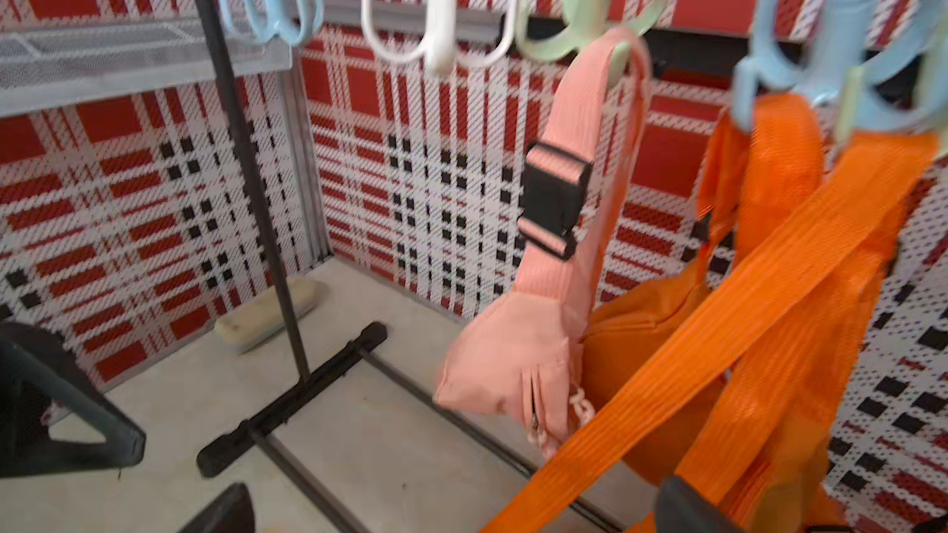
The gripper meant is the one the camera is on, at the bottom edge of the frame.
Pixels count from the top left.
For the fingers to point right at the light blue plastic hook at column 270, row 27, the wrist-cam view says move up.
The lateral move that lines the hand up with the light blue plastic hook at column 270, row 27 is 13.5 cm left.
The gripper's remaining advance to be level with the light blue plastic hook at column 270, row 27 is 29.2 cm.
